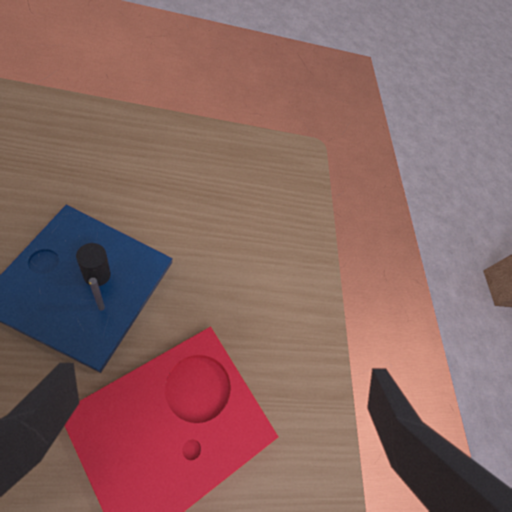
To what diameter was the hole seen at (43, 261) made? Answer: 2cm
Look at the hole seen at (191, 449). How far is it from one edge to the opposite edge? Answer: 1cm
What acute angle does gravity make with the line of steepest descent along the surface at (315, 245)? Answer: 90 degrees
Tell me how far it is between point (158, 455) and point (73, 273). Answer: 13cm
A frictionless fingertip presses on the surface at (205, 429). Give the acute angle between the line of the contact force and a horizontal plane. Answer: 90 degrees
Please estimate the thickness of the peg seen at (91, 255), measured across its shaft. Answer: 2cm
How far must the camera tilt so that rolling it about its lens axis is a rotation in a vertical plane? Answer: 59 degrees
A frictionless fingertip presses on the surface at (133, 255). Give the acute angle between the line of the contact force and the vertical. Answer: 0 degrees
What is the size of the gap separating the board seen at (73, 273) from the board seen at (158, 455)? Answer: 1cm
